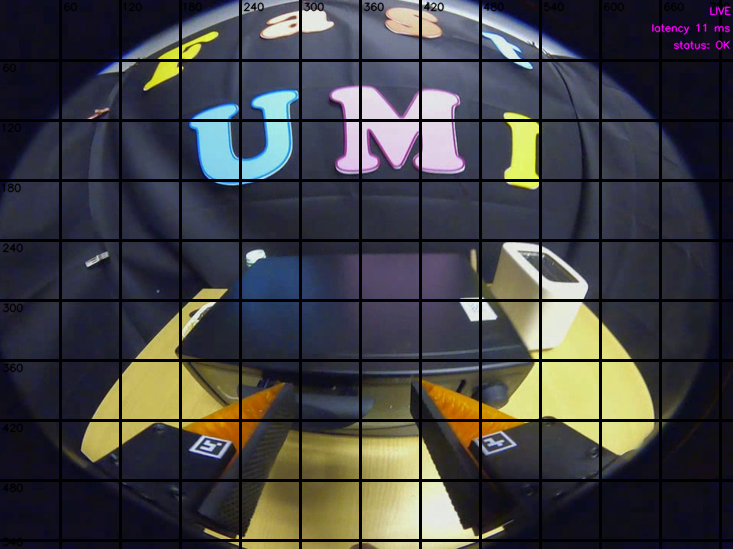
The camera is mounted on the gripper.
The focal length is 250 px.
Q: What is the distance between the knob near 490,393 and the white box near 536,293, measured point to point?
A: 0.265 metres
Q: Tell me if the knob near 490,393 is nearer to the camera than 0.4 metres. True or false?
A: true
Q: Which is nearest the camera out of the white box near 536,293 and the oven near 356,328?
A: the oven
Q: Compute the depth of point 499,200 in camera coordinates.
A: 0.749 metres
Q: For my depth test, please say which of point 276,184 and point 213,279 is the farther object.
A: point 213,279
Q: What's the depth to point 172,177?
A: 0.589 metres
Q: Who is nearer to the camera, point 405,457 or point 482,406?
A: point 482,406
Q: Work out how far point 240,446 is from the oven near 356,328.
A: 0.157 metres
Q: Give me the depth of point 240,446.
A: 0.065 metres
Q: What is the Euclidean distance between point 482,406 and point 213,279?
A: 0.923 metres
